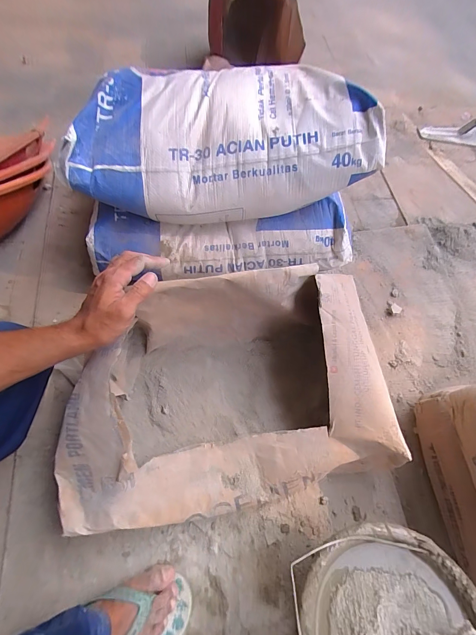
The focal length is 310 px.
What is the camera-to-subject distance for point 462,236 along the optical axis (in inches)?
33.99

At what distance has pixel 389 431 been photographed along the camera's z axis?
49.6 cm

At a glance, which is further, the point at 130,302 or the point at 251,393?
the point at 251,393

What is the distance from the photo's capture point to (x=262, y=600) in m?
0.520

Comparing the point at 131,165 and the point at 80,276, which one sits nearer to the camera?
the point at 131,165

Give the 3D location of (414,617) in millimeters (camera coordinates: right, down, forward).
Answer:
(226, 384, 403)

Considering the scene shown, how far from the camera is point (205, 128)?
0.576 metres

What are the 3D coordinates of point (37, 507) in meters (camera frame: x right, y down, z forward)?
(-0.353, 0.334, 0.553)

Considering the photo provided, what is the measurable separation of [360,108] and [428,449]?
64.0 centimetres

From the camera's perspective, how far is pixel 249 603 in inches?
20.25

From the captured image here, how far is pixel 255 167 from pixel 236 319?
28.5cm

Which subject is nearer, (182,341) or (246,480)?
(246,480)

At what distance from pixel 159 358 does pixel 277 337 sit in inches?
10.31

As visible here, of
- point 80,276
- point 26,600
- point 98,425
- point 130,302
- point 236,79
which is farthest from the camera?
point 80,276

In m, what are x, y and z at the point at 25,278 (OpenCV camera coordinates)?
(-0.501, -0.092, 0.741)

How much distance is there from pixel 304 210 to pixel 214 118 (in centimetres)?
25.0

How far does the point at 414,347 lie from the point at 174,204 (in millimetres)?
623

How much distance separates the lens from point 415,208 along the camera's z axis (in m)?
0.927

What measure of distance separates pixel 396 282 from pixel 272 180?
1.443ft

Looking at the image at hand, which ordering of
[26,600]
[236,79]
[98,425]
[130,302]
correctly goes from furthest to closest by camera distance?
1. [236,79]
2. [26,600]
3. [98,425]
4. [130,302]

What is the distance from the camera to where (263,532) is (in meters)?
0.558

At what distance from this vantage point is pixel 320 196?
619 mm

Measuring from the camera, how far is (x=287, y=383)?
667 mm
